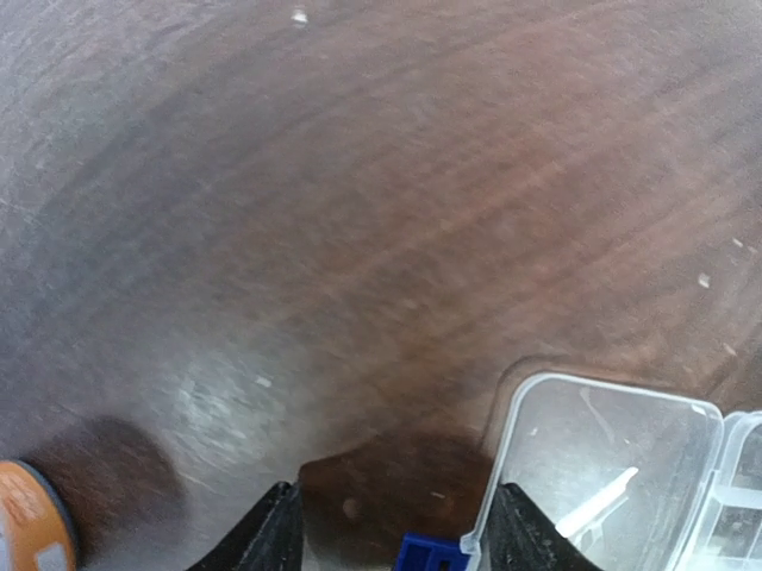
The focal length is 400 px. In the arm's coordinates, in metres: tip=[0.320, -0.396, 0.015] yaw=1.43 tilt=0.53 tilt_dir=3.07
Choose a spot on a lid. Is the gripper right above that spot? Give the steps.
Lid: at (617, 460)
Where the gripper would land: (396, 499)
Gap right in the picture ≈ 0.062 m
Gap up in the picture ≈ 0.007 m
Picture right, in the arm's axes = (cos(yaw), sin(yaw)) = (cos(1.43), sin(1.43)) = (0.140, 0.990)
Picture up, in the arm's axes = (-sin(yaw), cos(yaw)) = (-0.990, 0.140)
Move = gap right × picture right + gap up × picture up = 0.062 × (0.140, 0.990) + 0.007 × (-0.990, 0.140) = (0.002, 0.062) m
New position = tip + move = (0.320, -0.396) + (0.002, 0.062) = (0.322, -0.334) m
Distance to move = √(0.002² + 0.062²) = 0.062 m
Lined up (within 0.02 m)? 0.062 ≥ 0.02, so no
